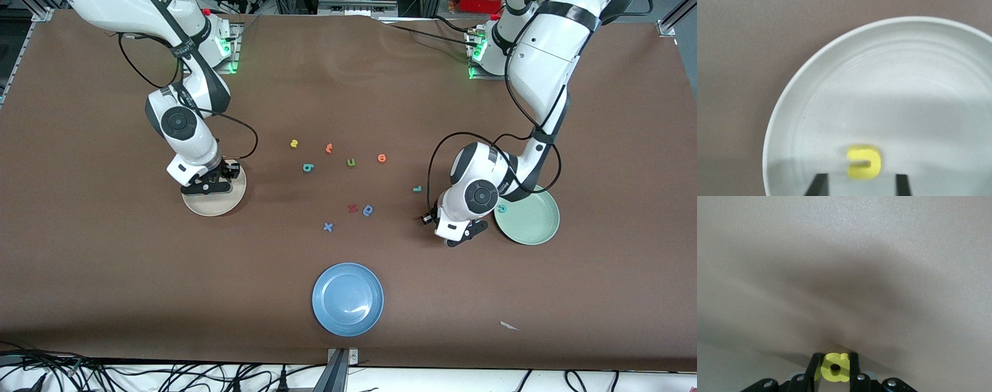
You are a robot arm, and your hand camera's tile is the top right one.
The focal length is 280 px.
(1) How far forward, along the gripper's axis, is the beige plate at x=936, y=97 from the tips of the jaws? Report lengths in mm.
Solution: 42 mm
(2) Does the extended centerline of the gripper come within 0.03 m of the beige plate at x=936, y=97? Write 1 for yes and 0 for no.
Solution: 0
